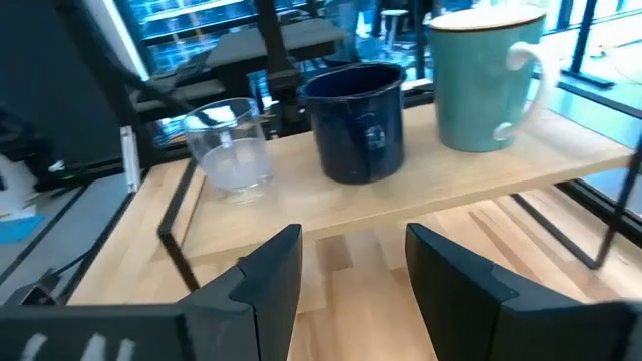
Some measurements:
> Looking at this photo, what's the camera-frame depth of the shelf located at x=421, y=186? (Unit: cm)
29.6cm.
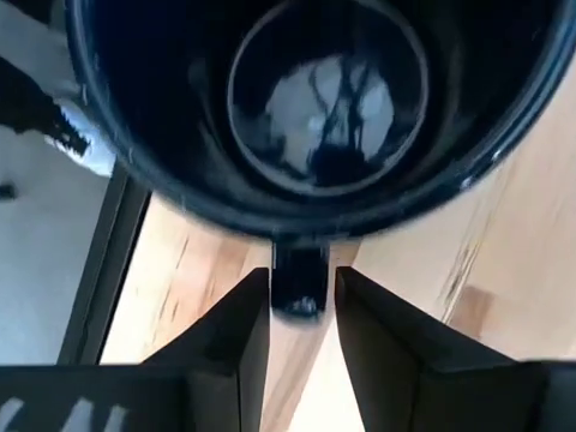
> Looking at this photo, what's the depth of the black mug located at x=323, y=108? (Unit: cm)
14.5cm.
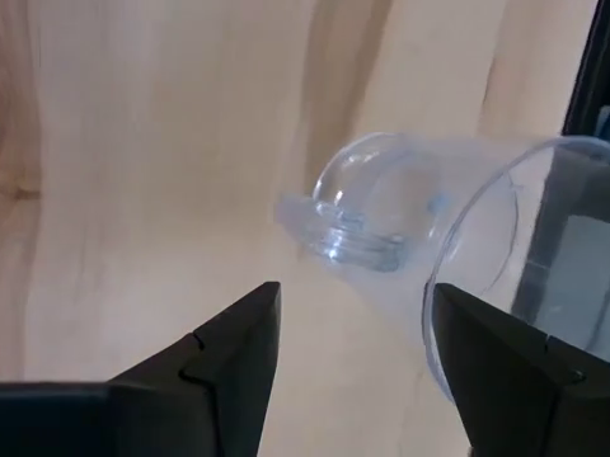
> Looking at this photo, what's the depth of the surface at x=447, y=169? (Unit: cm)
18.0cm.
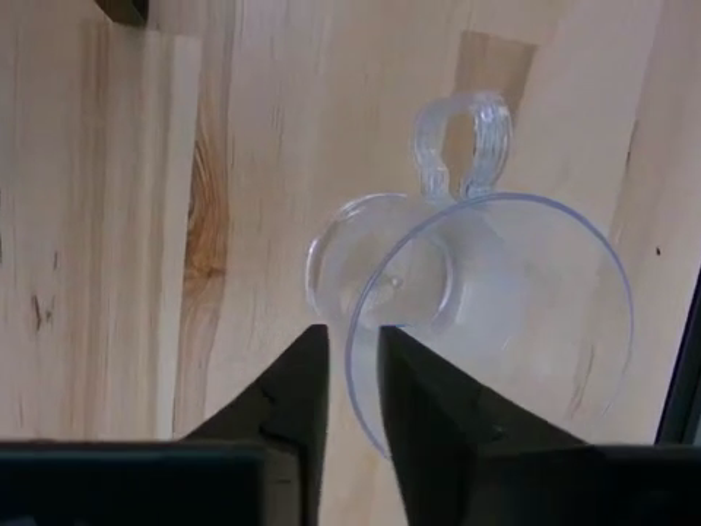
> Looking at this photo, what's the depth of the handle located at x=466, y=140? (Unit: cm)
18.8cm.
